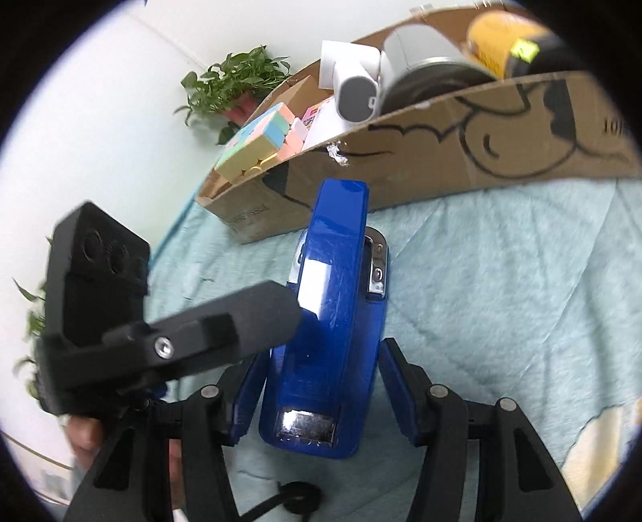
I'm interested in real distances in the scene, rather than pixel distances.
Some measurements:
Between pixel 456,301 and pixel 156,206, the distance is 91.5 cm.
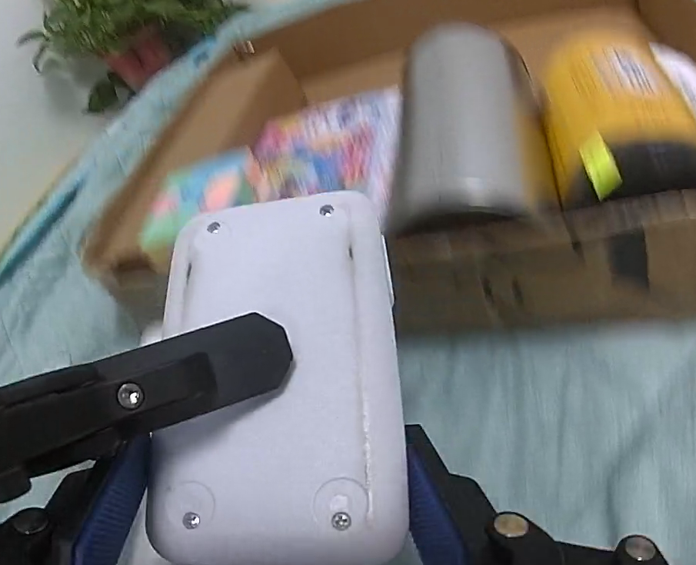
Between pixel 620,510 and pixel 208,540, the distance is 15.6 cm.
